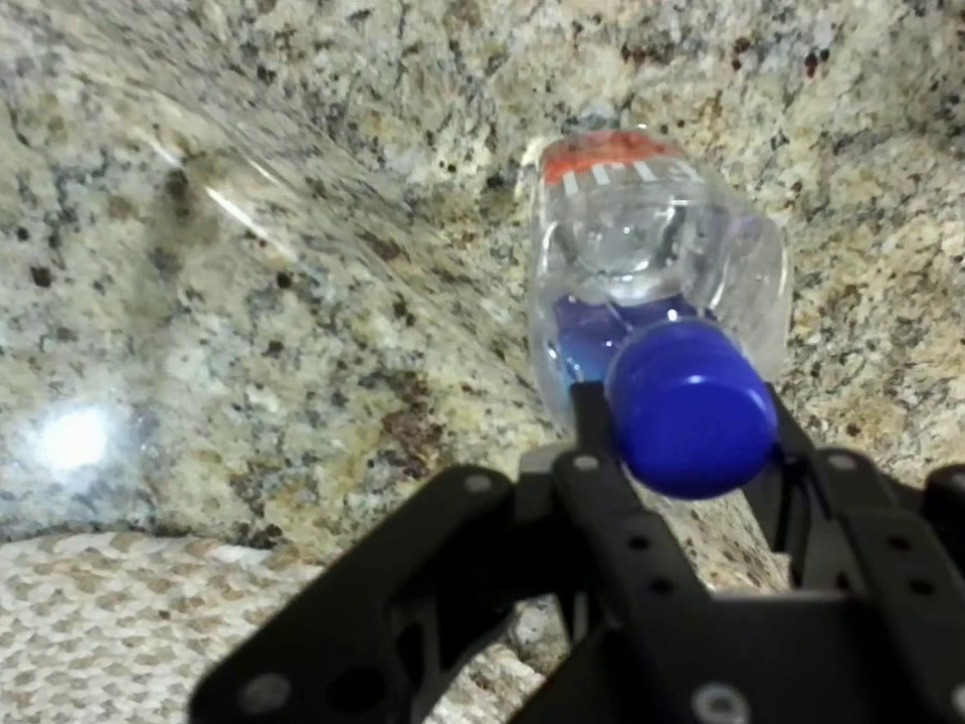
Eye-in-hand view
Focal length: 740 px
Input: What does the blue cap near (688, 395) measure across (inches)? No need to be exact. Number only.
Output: 1
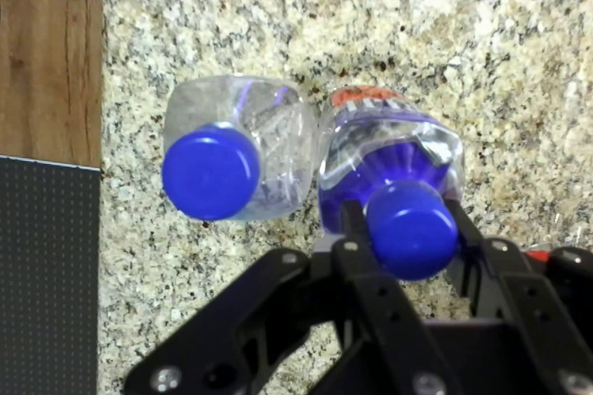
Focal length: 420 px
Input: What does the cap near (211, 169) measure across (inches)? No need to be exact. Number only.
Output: 1
